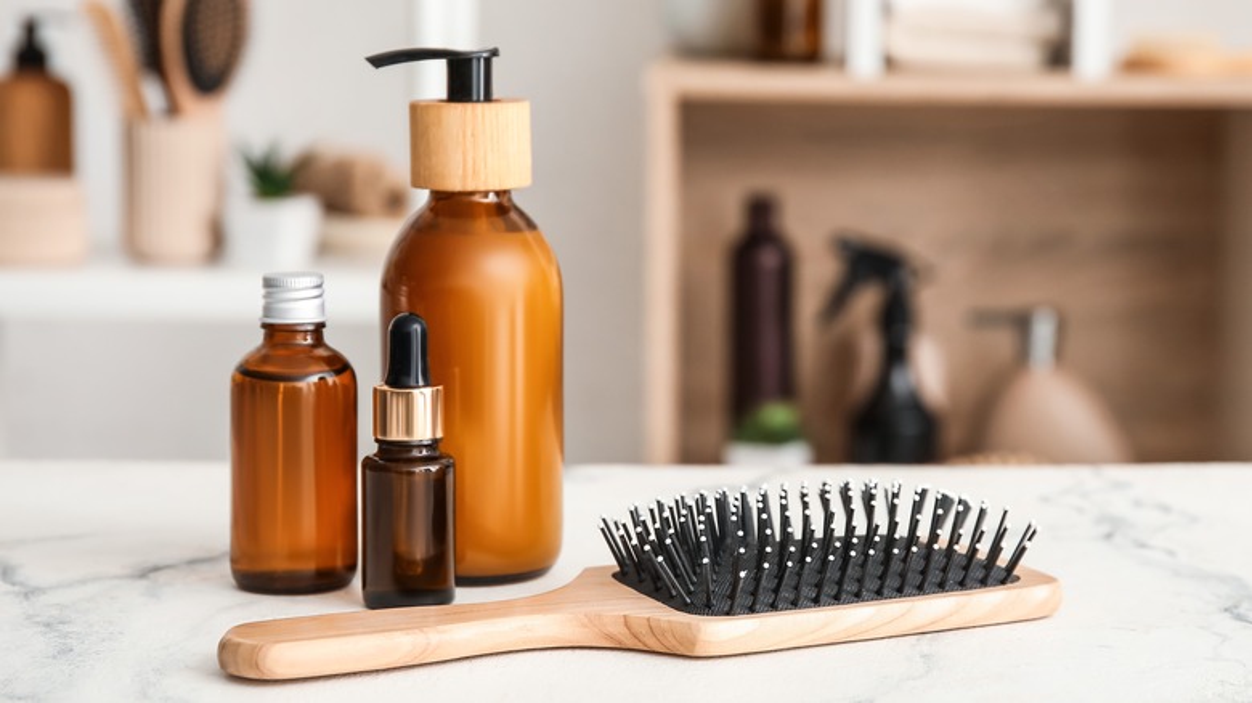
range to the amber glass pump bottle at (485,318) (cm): 73.7
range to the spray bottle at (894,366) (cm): 156.1
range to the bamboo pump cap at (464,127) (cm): 73.7
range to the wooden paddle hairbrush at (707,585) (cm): 69.4
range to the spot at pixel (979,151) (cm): 168.7
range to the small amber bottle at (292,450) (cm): 73.4
